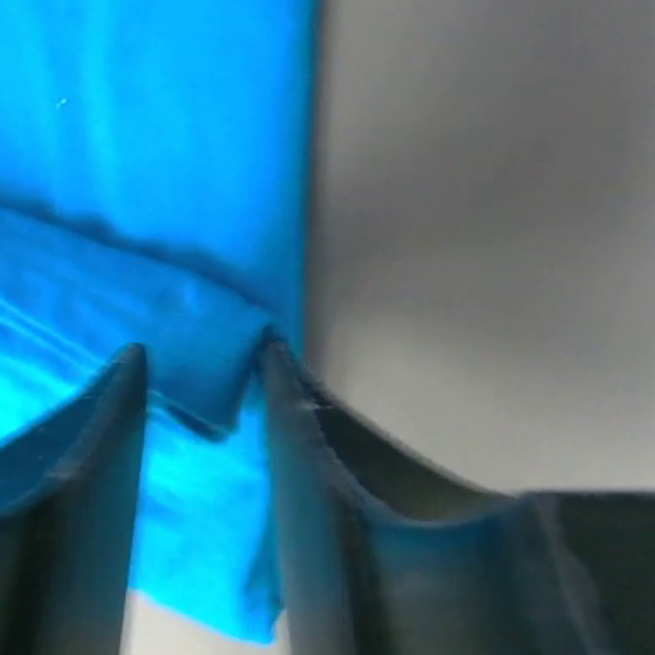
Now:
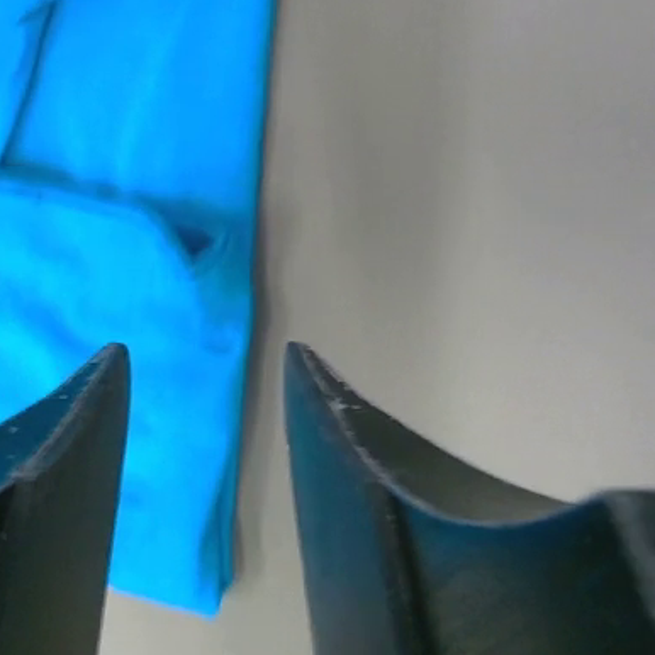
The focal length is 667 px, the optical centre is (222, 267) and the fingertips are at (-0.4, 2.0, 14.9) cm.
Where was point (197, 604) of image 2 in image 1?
[248, 636]
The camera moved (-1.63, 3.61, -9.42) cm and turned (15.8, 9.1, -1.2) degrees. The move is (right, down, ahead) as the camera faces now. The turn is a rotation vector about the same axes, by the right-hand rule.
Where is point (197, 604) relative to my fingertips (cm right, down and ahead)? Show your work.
Match in image 1: (248, 636)
Lens distortion: small
Without the rotation = (248, 636) rotated by (-15.8, -9.1, 1.2) degrees = (123, 933)
Disparity in y = 933 - 604 = 329 px
Pixels from centre = 933 - 267 = 666 px
Depth = (focal length * move down - pixels from centre * move ahead) / disparity = (667 * 3.61 - 666 * (-9.42)) / 329 = (2407.87 - (-6273.72)) / 329 = 8681.59 / 329 = 26.4 cm
Right of the camera: about -1.0 cm
Down from the camera: about 13.5 cm
From the fingertips = (right, down, depth) - fingertips = (-1.0, 13.5, 26.4) - (-0.4, 2.0, 14.9) = (-0.6, 11.5, 11.5) cm
Between the fingers? no
